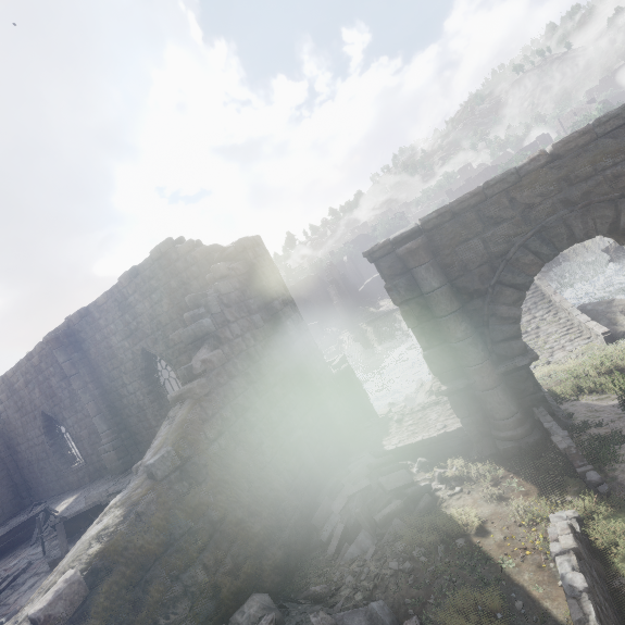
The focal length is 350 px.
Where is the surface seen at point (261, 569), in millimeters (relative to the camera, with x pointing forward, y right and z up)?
(6777, -991, -4888)

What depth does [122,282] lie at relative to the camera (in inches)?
510

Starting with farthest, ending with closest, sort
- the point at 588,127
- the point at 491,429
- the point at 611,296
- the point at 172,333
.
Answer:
the point at 611,296
the point at 172,333
the point at 491,429
the point at 588,127

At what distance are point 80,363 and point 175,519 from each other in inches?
457

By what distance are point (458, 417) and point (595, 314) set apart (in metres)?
12.0

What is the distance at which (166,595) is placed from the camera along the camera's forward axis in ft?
16.8

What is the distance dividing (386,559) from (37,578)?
845 centimetres

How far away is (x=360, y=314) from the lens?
44.3m

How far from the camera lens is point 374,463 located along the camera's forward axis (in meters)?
9.03

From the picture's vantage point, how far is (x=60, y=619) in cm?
410

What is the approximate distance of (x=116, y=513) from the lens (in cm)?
532

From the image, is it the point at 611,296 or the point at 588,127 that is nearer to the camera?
the point at 588,127

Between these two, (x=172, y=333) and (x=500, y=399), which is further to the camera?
(x=172, y=333)

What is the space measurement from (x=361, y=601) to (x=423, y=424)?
5.07 metres

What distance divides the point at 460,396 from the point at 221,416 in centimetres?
559

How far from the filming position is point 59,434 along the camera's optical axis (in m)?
17.7

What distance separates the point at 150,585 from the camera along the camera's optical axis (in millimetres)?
5023

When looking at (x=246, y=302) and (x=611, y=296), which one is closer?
(x=246, y=302)

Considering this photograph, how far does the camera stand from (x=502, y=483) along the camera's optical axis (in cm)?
733

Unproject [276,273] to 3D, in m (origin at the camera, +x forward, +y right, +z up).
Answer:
(11.59, -1.22, 1.32)

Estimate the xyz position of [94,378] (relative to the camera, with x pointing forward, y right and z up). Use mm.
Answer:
(14734, -9433, -2844)

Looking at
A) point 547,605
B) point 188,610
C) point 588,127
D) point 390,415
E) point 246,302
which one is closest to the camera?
point 547,605

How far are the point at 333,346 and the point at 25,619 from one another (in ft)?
116
